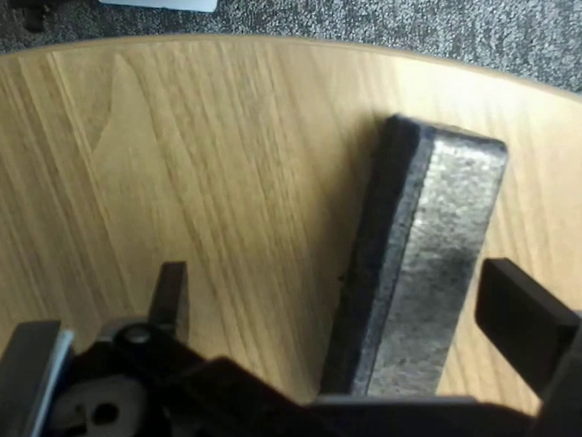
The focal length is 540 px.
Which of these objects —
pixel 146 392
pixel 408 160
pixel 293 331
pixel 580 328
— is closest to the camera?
pixel 146 392

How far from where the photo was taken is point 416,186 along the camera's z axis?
198 mm

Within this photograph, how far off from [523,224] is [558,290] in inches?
1.43

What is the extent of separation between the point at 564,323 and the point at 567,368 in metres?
0.03

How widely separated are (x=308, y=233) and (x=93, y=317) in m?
0.11

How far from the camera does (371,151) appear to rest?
24.2 centimetres

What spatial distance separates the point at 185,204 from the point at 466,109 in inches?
5.09

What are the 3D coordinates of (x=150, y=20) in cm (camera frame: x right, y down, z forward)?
(-24.2, -34.1, 91.1)

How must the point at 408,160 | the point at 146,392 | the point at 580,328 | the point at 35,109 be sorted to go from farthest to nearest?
1. the point at 35,109
2. the point at 408,160
3. the point at 580,328
4. the point at 146,392

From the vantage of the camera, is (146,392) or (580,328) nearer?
(146,392)

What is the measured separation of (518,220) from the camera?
9.71 inches

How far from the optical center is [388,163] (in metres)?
0.21

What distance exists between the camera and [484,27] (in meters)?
0.93

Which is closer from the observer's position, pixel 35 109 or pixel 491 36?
pixel 35 109

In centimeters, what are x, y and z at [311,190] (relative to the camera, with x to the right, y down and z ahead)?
(0.9, -1.3, 24.6)

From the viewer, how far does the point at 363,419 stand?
9.4 cm

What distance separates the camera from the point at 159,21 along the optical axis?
91.2cm

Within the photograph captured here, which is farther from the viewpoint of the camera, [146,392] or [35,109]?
[35,109]

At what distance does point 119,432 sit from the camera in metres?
0.11

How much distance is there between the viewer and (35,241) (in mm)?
247

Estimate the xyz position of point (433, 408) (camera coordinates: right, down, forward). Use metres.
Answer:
(0.025, 0.034, 0.098)

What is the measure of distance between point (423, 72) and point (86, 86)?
147mm

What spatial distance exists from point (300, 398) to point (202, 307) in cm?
6.8
